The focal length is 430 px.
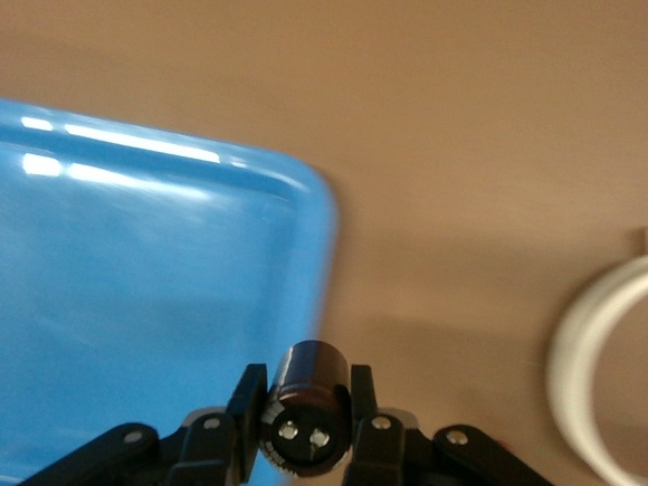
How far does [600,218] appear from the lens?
0.274 m

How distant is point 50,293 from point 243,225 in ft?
0.426

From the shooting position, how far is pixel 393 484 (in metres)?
0.087

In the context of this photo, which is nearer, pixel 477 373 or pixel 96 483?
pixel 96 483

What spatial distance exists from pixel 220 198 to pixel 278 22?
0.374 ft

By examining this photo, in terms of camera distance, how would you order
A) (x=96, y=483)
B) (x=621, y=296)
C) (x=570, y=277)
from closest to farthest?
(x=96, y=483)
(x=621, y=296)
(x=570, y=277)

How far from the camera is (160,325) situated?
27.8 cm

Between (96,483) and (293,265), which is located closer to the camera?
(96,483)

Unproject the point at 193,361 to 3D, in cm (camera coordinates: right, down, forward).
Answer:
(-8.4, 7.6, 28.0)

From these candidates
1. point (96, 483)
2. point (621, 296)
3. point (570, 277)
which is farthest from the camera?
point (570, 277)

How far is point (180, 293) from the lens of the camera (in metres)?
0.277

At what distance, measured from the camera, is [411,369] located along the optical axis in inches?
11.11

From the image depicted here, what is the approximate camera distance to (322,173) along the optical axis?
0.272 metres

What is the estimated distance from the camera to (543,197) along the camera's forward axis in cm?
27.3

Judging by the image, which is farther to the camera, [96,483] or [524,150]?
[524,150]

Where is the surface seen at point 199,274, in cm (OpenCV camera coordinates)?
(-7.9, 2.0, 27.6)

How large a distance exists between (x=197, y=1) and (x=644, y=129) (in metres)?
0.292

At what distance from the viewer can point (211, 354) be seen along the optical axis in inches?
11.02

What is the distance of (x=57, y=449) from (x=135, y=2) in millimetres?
288

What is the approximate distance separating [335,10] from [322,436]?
24.3 cm

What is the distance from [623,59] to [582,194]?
0.088 m

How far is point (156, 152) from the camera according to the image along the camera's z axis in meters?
0.250

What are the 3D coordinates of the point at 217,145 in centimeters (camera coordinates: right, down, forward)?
(-6.0, -5.5, 24.4)
